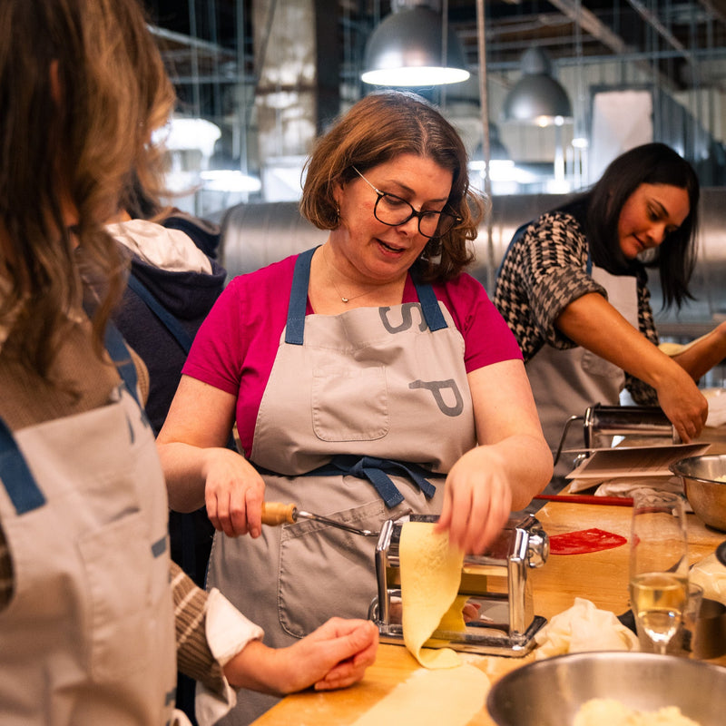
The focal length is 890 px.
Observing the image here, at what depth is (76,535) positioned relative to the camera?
79cm

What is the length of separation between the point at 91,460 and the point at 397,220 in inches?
35.3

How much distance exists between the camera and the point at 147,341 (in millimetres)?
1965

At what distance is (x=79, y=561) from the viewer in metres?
0.78

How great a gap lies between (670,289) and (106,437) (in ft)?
7.84

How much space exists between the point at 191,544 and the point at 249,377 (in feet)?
2.12

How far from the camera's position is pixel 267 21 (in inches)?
269

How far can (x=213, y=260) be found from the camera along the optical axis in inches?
90.4

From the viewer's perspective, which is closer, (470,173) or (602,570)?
(602,570)

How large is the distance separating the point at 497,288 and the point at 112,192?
6.36 feet

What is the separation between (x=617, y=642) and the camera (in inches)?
44.8

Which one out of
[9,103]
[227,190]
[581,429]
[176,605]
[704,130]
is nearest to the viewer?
[9,103]

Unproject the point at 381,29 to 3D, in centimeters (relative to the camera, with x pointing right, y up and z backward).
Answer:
(9, 168, -446)

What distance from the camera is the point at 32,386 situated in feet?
2.60

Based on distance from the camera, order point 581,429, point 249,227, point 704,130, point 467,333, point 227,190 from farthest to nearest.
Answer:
1. point 704,130
2. point 227,190
3. point 249,227
4. point 581,429
5. point 467,333

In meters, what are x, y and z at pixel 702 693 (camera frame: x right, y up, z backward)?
(0.35, -0.34, -0.91)

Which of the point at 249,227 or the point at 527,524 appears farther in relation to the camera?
the point at 249,227

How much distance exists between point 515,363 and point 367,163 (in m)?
0.46

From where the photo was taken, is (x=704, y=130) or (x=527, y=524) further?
(x=704, y=130)

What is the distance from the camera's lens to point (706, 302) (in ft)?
14.9

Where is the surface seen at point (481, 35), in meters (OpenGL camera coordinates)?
(0.34, 0.93, -2.52)

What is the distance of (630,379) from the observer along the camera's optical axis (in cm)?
278

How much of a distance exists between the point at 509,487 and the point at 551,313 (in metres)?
1.12
